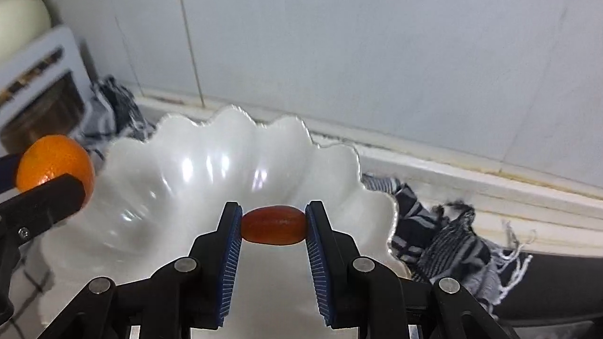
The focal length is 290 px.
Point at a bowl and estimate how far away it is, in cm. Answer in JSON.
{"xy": [184, 180], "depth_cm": 27.8}
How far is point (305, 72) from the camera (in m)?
0.26
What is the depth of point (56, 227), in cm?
18.9
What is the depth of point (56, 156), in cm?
10.9
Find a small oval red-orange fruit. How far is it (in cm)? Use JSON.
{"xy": [273, 225], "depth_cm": 11.6}
